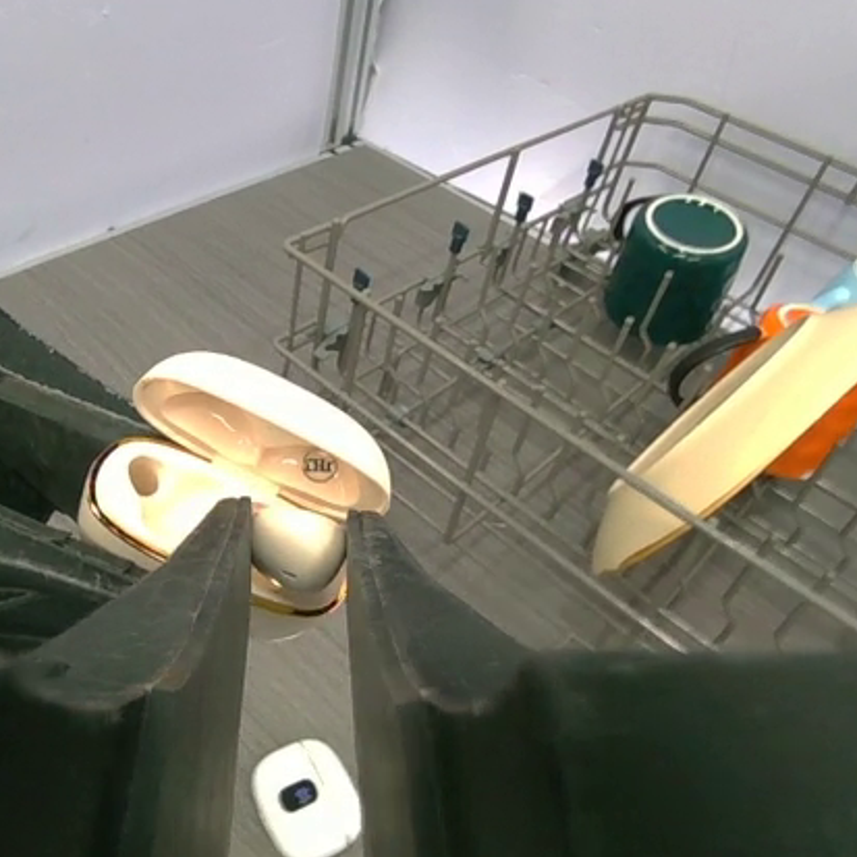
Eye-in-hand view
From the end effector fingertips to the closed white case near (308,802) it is 10.5 inches.
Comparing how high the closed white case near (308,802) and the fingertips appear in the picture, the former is lower.
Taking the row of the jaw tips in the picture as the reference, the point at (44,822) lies below it.
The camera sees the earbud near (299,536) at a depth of 5.8 inches.
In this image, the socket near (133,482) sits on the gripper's left.
